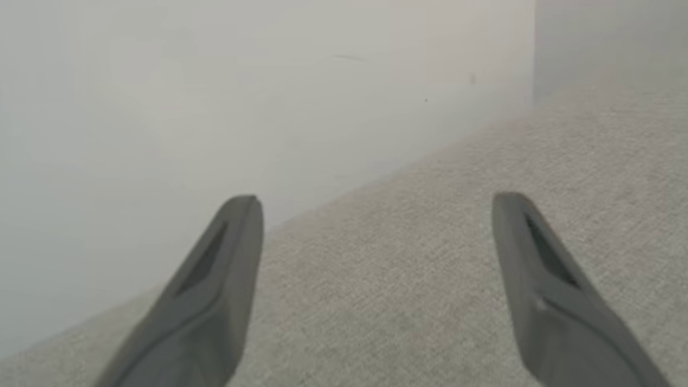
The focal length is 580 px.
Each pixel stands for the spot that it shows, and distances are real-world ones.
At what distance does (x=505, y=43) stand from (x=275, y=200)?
293 millimetres

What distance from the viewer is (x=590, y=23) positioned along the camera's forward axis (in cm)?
75.8

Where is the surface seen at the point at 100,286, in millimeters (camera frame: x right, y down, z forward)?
(-166, 62, 419)

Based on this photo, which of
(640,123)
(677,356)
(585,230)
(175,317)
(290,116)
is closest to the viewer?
(175,317)

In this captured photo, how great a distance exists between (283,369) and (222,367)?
13.1 centimetres

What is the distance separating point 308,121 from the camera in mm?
471

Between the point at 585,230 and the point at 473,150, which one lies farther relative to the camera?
the point at 473,150

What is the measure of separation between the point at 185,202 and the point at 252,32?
0.134m

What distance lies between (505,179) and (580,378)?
0.759 ft

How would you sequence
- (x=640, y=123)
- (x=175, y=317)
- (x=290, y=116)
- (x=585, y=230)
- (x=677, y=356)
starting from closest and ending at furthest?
1. (x=175, y=317)
2. (x=677, y=356)
3. (x=585, y=230)
4. (x=640, y=123)
5. (x=290, y=116)

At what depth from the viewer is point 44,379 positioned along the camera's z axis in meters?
0.237

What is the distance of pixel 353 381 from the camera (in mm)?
198

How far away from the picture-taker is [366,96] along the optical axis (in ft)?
1.633

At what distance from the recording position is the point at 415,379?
0.193 meters

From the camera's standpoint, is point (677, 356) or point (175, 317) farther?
point (677, 356)

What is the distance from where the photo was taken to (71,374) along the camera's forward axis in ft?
0.768

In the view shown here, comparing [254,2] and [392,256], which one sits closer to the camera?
[392,256]

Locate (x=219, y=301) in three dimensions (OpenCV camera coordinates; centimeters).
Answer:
(-1.7, 1.4, 8.3)

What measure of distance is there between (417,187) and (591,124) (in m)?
0.119

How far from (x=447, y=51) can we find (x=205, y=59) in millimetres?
239

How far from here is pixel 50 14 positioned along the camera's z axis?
34.1cm

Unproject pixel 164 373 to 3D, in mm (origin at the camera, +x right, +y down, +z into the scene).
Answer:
(-21, 21, 74)

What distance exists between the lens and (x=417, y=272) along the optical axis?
0.792 feet
